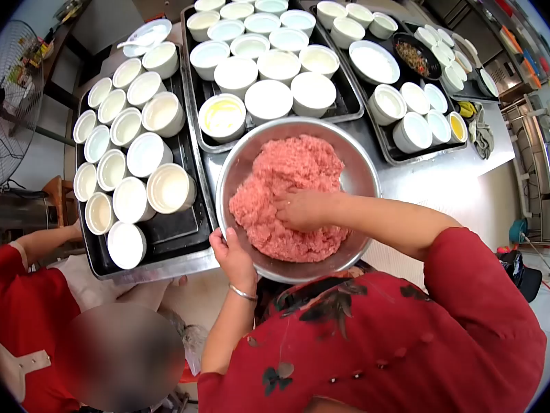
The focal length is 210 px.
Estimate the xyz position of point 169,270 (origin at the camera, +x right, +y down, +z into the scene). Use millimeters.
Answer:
(-246, 150, 435)

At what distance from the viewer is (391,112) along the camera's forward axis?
42.2cm

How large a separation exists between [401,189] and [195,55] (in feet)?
2.064

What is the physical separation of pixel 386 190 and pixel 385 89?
260 millimetres

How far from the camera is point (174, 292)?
1.302 metres

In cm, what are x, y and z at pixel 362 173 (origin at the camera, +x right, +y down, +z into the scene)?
(18.5, -7.0, 42.0)

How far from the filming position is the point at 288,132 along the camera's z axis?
17.31 inches

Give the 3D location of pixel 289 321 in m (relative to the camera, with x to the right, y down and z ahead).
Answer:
(0.017, 0.141, 0.234)

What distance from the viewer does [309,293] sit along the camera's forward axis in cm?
31.8

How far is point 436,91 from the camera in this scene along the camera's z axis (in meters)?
0.434

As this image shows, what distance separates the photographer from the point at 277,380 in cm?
15.3

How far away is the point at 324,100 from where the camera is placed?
0.398 metres

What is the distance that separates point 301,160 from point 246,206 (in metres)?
0.138

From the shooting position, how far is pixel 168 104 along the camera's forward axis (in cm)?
38.9

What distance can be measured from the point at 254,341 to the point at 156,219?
36.2 centimetres

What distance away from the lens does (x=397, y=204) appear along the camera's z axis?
0.257 m

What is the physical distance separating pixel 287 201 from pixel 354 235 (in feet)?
0.550
